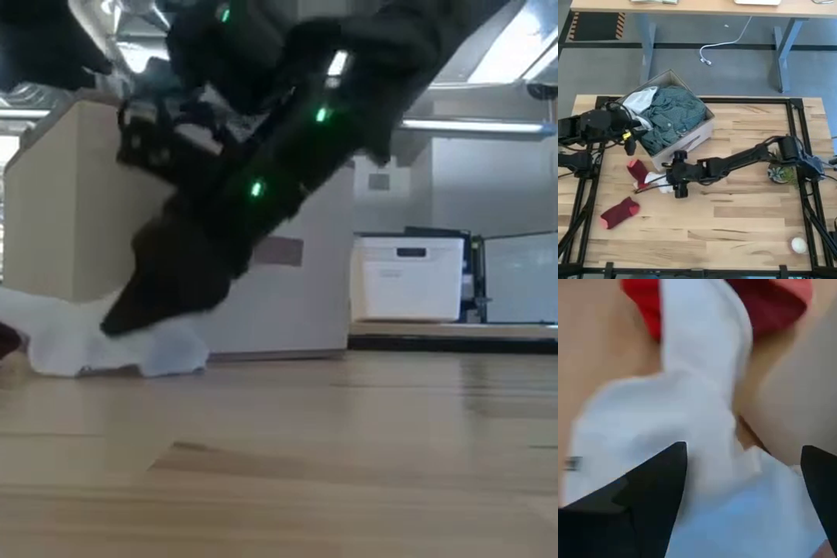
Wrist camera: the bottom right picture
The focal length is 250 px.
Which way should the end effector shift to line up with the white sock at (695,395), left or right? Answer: left
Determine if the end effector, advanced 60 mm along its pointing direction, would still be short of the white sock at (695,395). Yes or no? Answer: no
